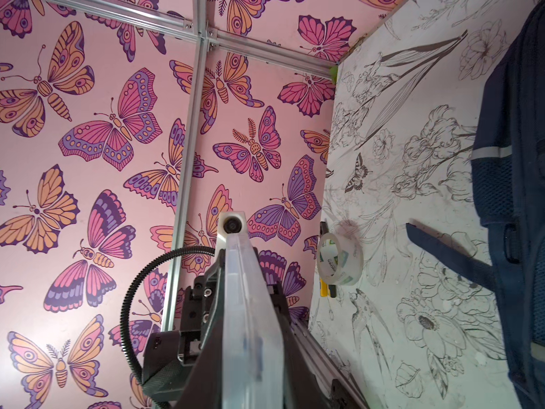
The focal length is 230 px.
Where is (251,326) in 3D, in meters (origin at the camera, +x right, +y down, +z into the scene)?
(-0.007, 0.035, 0.071)

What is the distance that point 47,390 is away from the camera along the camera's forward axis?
0.54 meters

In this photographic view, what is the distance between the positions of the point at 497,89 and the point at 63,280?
2.873ft

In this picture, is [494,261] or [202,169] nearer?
[494,261]

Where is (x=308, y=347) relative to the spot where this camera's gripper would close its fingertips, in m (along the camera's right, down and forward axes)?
(0.103, 0.317, 0.558)

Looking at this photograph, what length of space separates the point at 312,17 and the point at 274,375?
2.224 feet

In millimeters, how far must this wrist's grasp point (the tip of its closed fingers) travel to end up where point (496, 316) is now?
326

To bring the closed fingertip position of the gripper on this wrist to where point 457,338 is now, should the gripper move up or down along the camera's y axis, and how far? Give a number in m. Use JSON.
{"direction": "down", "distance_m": 0.108}

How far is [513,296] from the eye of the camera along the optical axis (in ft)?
0.80

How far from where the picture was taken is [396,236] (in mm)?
421

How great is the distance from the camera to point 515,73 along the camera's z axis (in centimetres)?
25.1

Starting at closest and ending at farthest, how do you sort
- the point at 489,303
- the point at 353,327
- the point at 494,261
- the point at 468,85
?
the point at 494,261
the point at 489,303
the point at 468,85
the point at 353,327

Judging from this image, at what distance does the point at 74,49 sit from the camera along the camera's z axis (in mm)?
527

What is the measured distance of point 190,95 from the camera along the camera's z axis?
59.5 centimetres

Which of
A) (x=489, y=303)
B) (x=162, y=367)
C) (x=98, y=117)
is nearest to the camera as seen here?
(x=162, y=367)

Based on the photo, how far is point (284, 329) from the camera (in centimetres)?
8.5

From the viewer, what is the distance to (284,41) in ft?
2.09

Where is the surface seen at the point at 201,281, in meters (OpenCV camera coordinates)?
(-0.070, 0.070, 0.219)

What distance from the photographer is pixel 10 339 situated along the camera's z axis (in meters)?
0.51

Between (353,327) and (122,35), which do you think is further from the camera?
(122,35)

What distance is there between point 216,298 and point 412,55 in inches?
19.60

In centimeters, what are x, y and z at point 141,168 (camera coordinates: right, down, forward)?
(-35.5, -9.1, 58.7)

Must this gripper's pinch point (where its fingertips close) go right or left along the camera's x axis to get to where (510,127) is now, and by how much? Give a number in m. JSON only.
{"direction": "right", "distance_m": 0.249}

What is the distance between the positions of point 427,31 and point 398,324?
45.5cm

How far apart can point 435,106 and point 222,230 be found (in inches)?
14.58

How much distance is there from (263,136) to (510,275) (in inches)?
22.19

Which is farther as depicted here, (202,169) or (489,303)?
(202,169)
